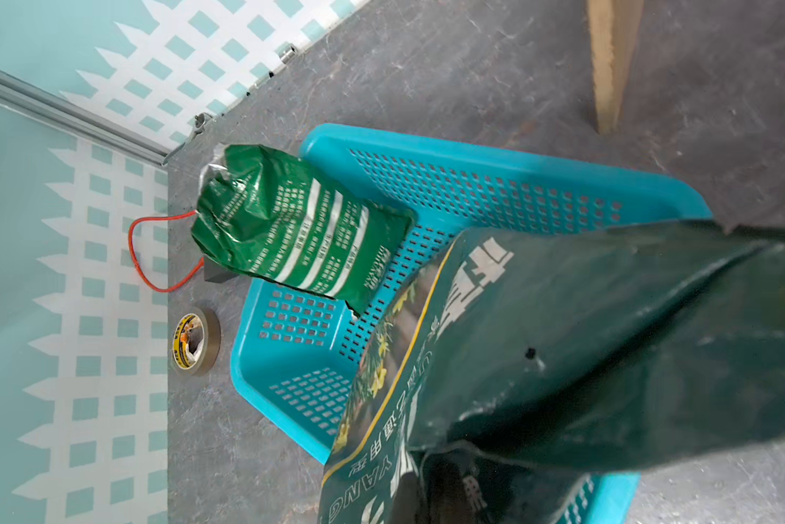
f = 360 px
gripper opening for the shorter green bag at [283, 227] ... 10.8 centimeters
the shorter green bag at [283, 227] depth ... 32.1 centimeters
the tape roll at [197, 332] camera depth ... 56.5 centimeters
